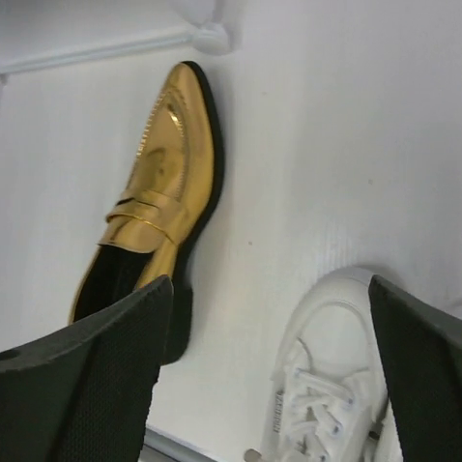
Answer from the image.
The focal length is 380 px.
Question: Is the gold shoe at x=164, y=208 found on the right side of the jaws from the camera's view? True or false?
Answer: False

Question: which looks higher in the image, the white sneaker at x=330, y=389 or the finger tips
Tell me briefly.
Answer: In the image, the finger tips appear higher than the white sneaker at x=330, y=389.

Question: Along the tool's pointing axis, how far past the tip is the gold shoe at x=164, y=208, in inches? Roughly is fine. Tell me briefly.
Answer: Roughly 5 inches ahead of the tips.

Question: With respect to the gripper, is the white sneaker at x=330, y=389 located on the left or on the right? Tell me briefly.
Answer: From what I can see, right.

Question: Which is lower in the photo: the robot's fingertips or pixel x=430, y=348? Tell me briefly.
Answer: Pixel x=430, y=348 is lower in the photo.

